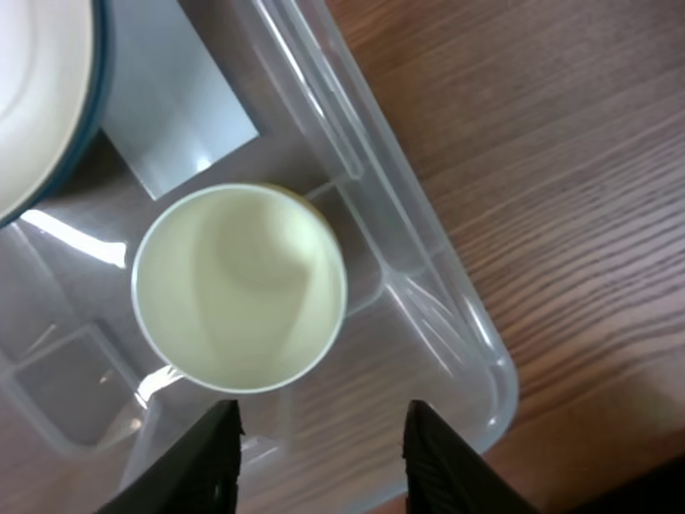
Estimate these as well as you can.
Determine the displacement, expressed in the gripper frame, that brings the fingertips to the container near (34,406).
18.7 cm to the left, 14.3 cm down, 15.2 cm forward
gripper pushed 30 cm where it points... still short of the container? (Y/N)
N
